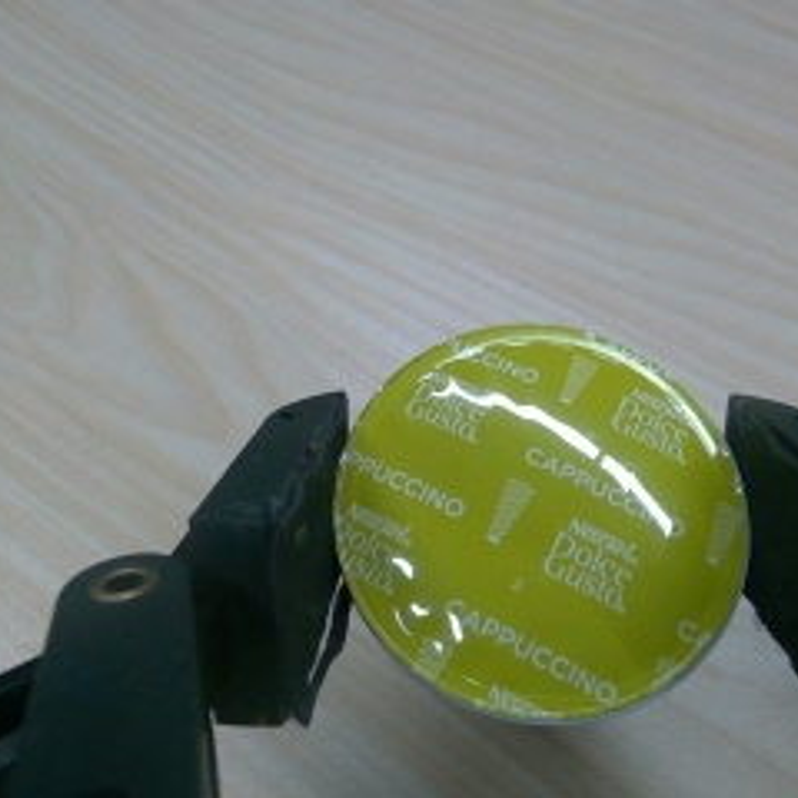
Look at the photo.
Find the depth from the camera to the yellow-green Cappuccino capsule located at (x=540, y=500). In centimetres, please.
8 centimetres
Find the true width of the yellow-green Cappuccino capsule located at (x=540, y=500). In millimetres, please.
45 millimetres
